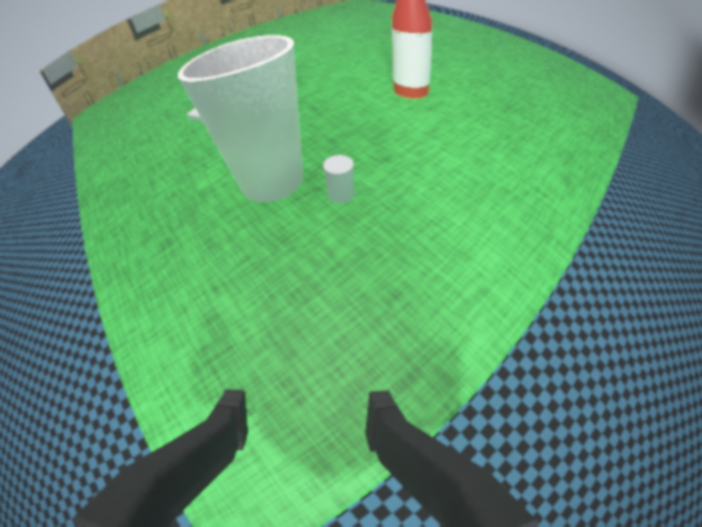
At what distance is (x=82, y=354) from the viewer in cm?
92.4

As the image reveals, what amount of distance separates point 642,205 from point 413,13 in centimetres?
187.7

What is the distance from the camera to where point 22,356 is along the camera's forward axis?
0.89m

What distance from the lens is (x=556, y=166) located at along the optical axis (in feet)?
0.85

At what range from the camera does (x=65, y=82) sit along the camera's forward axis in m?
0.39

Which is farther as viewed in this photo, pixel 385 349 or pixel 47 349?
pixel 47 349

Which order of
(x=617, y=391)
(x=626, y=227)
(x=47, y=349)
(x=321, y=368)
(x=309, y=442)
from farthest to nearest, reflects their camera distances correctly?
(x=626, y=227) > (x=47, y=349) > (x=617, y=391) > (x=321, y=368) > (x=309, y=442)

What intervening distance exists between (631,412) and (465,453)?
66.2cm

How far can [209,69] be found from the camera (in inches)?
7.31

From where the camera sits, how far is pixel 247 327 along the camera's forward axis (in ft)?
0.60

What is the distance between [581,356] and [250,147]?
1172mm

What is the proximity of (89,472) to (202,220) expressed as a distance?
3.779 feet

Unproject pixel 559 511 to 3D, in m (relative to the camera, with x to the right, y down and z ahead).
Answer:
(0.649, 0.712, 0.617)

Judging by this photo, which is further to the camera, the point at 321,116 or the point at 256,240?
the point at 321,116

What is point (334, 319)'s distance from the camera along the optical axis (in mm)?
183

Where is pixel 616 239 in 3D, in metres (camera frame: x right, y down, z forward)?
(1.241, -0.108, 1.150)

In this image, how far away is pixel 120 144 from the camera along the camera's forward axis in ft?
1.08
